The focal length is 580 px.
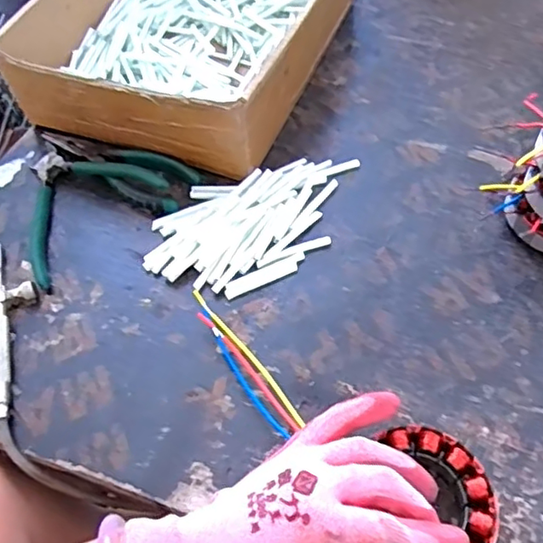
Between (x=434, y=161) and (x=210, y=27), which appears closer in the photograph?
(x=434, y=161)

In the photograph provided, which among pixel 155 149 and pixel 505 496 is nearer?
pixel 505 496

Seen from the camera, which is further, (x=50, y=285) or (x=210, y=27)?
(x=210, y=27)

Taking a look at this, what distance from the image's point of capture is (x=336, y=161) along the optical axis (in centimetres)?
51.4

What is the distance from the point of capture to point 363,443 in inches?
12.95

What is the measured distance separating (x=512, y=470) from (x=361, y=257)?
0.182 metres

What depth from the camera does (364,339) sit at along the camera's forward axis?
16.57 inches

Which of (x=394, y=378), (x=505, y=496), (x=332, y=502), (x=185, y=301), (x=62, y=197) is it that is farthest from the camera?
(x=62, y=197)

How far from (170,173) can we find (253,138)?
0.091m

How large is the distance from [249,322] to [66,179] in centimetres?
21.7

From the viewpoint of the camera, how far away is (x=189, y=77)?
0.542 metres

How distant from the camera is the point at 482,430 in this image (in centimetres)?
38.1

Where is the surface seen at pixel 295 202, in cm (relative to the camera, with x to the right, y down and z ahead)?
(2.0, -5.8, 48.5)

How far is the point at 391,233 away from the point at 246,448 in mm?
201

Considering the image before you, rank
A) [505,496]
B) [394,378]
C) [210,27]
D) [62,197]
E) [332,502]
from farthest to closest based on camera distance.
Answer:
[210,27] → [62,197] → [394,378] → [505,496] → [332,502]

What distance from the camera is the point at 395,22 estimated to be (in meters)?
0.629

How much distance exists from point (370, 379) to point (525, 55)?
1.340 feet

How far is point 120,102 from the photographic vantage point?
475mm

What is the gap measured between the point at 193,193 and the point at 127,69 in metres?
0.168

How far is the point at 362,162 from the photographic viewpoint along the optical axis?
514mm

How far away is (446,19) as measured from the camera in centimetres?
63.0

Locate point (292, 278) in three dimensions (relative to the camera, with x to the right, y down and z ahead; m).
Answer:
(0.017, 0.005, 0.453)

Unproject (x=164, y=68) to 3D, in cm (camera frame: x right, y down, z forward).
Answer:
(-10.7, -20.3, 57.2)
